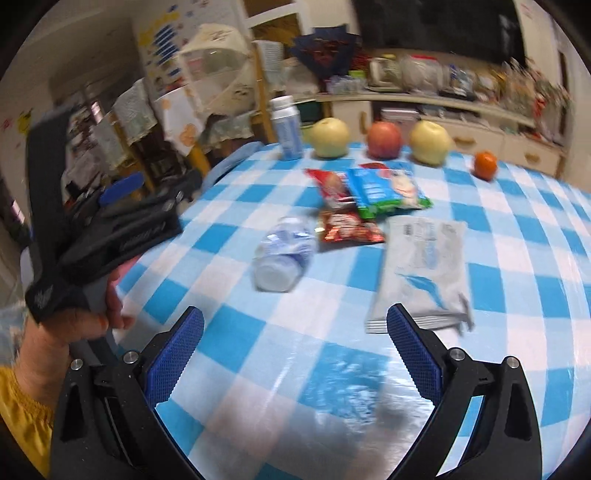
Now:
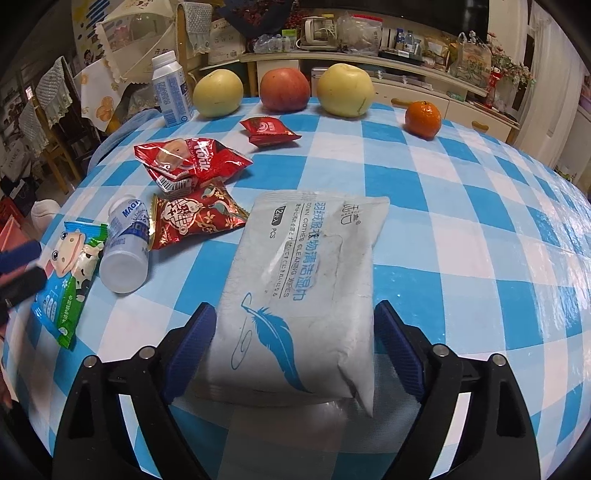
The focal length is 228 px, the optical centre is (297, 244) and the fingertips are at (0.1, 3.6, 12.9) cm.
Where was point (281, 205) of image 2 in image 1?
[407, 224]
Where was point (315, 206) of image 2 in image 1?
[427, 224]
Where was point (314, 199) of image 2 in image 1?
[426, 221]
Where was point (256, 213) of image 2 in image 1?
[395, 229]
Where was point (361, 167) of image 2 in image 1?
[448, 203]
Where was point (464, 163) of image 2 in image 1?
[514, 198]
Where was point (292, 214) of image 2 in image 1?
[418, 230]
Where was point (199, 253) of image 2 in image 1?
[356, 252]
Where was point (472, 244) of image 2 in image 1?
[519, 252]
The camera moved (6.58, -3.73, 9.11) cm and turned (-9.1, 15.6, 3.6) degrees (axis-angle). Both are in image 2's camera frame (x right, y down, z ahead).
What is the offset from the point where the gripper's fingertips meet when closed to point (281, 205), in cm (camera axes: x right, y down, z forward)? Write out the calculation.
Same point in image 1: (407, 224)
Lens distortion: too large to triangulate
Depth ~ 15.2 cm
Right of the camera = (x - centre x) * depth / focal length = (281 - 297) * 15.2 / 228 = -1.1 cm
Down from the camera = (y - centre y) * depth / focal length = (205 - 244) * 15.2 / 228 = -2.6 cm
From the fingertips = (right, down, depth) - fingertips = (-1.1, -2.6, 15.2) - (0.1, 3.6, 12.9) = (-1.2, -6.2, 2.3) cm
Between the fingers? no
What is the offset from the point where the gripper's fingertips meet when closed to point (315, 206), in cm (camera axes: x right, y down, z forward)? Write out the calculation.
Same point in image 1: (427, 224)
Lens distortion: too large to triangulate
Depth ~ 14.6 cm
Right of the camera = (x - centre x) * depth / focal length = (315 - 297) * 14.6 / 228 = 1.2 cm
Down from the camera = (y - centre y) * depth / focal length = (206 - 244) * 14.6 / 228 = -2.4 cm
From the fingertips = (right, down, depth) - fingertips = (1.2, -2.4, 14.6) - (0.1, 3.6, 12.9) = (1.1, -6.0, 1.7) cm
Between the fingers? no
